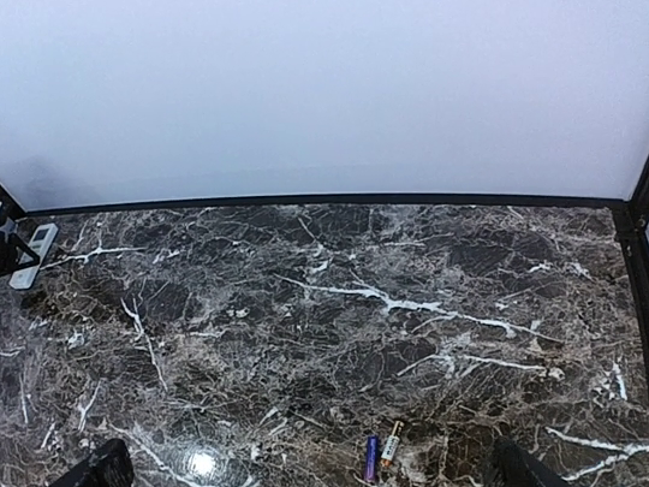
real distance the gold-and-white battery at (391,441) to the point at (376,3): 41.5 centimeters
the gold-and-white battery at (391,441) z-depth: 34.0 centimeters
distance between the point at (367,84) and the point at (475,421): 36.3 centimeters
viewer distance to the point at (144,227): 60.7 centimeters
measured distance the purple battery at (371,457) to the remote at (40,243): 68.8 centimeters
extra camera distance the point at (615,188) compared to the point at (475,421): 12.1 centimeters
